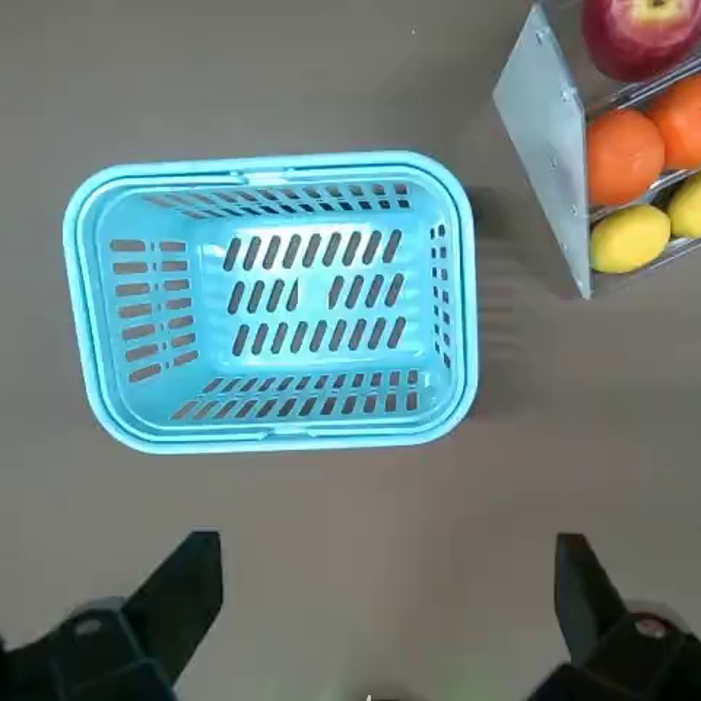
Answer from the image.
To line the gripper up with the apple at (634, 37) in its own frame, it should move 13.6 cm right and 22.3 cm up.
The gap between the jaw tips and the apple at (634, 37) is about 34.3 cm.
